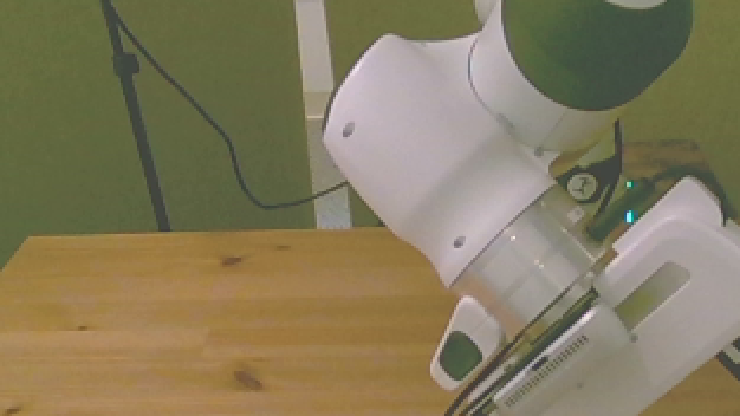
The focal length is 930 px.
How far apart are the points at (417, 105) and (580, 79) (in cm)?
8.9
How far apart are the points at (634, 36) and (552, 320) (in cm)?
15.2
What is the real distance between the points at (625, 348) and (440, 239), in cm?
11.6
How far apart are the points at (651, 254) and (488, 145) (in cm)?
10.4
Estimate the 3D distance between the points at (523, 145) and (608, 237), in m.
0.08
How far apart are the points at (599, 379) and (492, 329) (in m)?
0.07
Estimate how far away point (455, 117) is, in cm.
49.7
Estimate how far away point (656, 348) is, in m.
0.49
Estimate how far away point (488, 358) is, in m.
0.53
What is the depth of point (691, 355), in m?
0.49
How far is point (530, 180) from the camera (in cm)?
50.1
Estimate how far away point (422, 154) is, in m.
0.49
